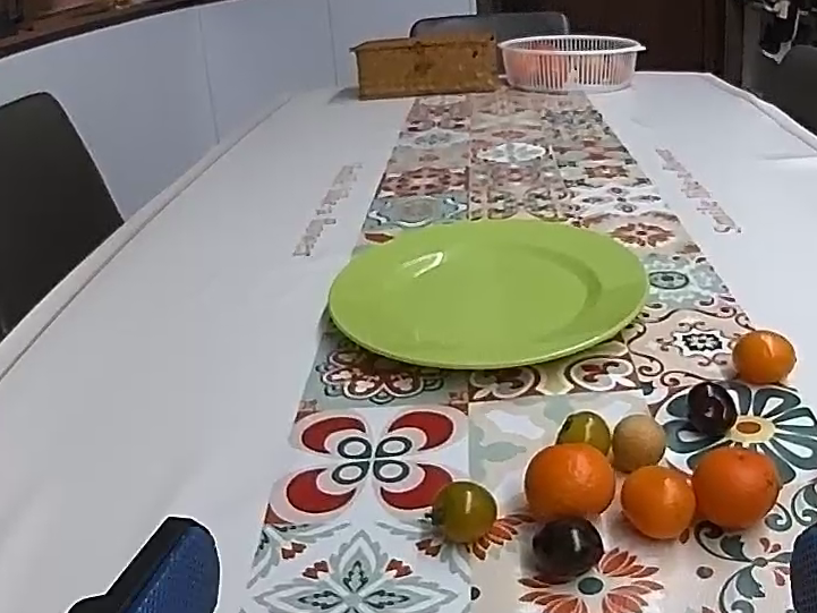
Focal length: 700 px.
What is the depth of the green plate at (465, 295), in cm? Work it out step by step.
Real size ≈ 21.4 cm
Opposite edges: (329, 302), (647, 287)
Apparent size = √((647 − 329)² + (302 − 287)²) = 318 px
Depth = focal length × real size / apparent size = 700 × 21.4 / 318 = 47.1 cm
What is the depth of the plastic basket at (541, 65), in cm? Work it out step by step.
Real size ≈ 23.5 cm
Opposite edges: (503, 64), (635, 64)
Apparent size = 635 − 503 = 132 px
Depth = focal length × real size / apparent size = 700 × 23.5 / 132 = 124.6 cm
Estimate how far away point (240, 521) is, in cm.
30.9
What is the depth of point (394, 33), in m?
2.02
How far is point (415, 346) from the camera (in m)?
0.42
